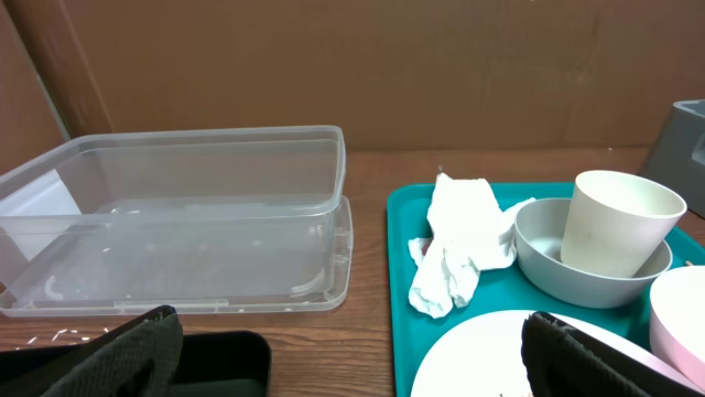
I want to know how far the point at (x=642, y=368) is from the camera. 6.4 cm
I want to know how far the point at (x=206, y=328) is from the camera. 30.0 cm
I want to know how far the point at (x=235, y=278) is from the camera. 31.0 cm
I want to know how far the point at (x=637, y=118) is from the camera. 58.4 cm
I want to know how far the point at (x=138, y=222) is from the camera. 27.0 cm
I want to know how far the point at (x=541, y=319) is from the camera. 8.8 cm
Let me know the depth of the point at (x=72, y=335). 29.6 cm
